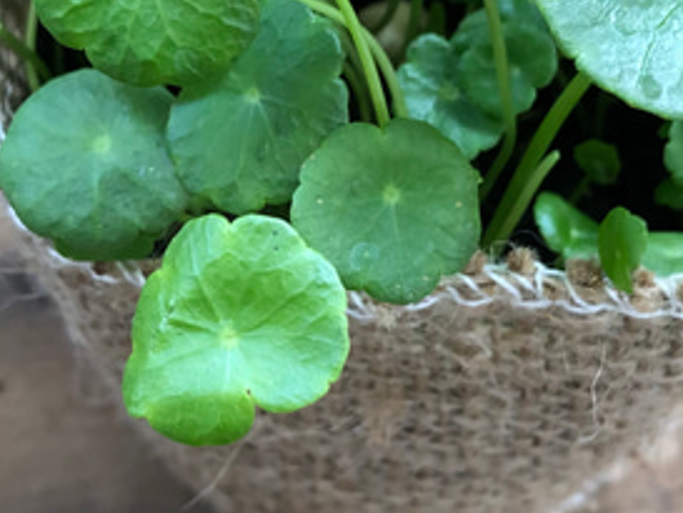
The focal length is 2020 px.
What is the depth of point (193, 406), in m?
0.198
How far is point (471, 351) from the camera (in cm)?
23.1
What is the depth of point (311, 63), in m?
0.221
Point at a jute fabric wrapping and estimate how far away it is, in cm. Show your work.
Pixel: (451, 359)
Edge pixels: (31, 253), (676, 404)
Span in the image = √((676 - 31)² + (404 - 253)²) = 662 px
Real span ≈ 8.1 cm
Depth = focal length × real span / span in the image = 2020 × 8.1 / 662 = 24.7 cm
